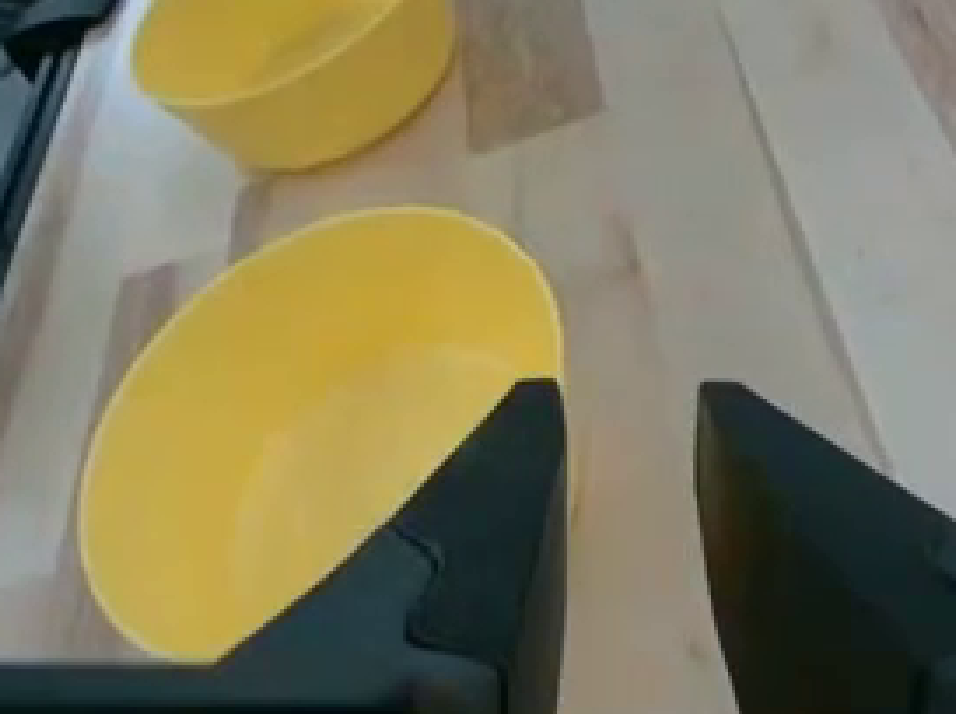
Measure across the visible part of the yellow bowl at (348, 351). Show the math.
Actual span: about 11.9 cm
Edge pixels: (87, 583), (500, 231)
Apparent span = sqrt((500 - 87)^2 + (583 - 231)^2) = 543 px
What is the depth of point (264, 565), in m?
0.284
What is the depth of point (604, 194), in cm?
33.5
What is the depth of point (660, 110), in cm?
35.1
